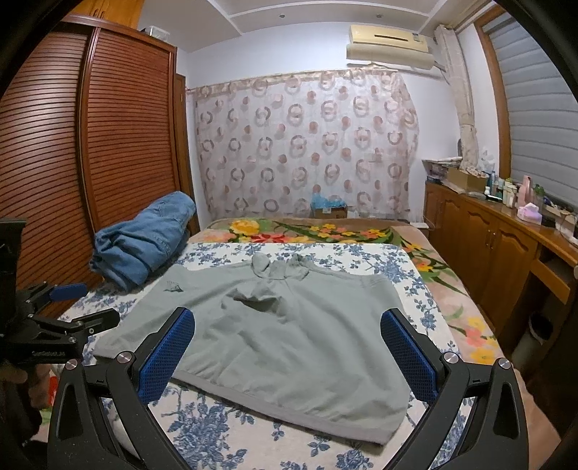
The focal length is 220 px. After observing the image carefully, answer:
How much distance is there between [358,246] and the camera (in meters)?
0.40

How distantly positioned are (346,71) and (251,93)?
0.94 m

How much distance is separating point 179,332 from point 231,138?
230.6 centimetres

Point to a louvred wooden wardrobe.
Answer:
(90, 163)

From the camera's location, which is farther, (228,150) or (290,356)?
(228,150)

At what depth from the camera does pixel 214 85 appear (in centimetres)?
186.5

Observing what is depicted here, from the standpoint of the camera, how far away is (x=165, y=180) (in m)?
1.25

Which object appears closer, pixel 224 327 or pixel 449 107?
pixel 224 327

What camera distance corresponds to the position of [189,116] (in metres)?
2.01

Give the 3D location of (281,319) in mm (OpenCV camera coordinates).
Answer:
(-3, 70, 223)

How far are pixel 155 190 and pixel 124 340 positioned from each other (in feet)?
4.01

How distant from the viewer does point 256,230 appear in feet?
4.51

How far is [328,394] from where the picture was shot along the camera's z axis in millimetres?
135

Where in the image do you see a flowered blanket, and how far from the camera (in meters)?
[318,231], 1.343 meters

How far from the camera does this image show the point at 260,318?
228 millimetres

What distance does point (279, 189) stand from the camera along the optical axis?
213.4 cm

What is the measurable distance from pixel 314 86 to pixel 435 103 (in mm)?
1172

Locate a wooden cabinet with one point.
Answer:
(506, 246)

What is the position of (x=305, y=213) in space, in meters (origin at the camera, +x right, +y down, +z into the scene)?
(0.193, -0.342, 2.159)

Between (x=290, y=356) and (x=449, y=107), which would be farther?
(x=449, y=107)
